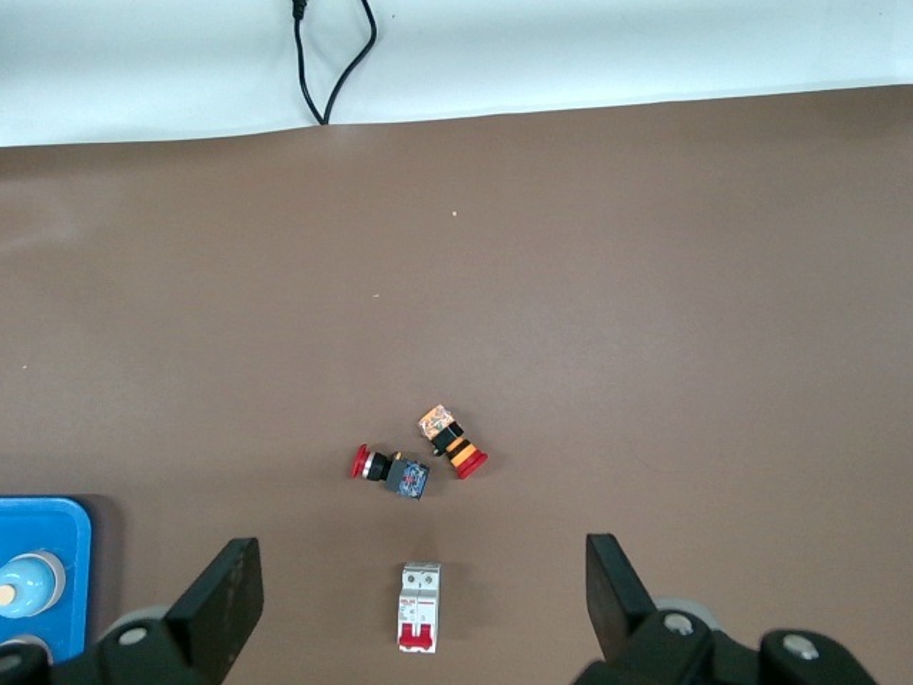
Grasp planning: width of the white circuit breaker? In meters, please. Digits only.
0.035
In this picture, how far from the camera is the white circuit breaker? In meters, please. Digits only.
0.517
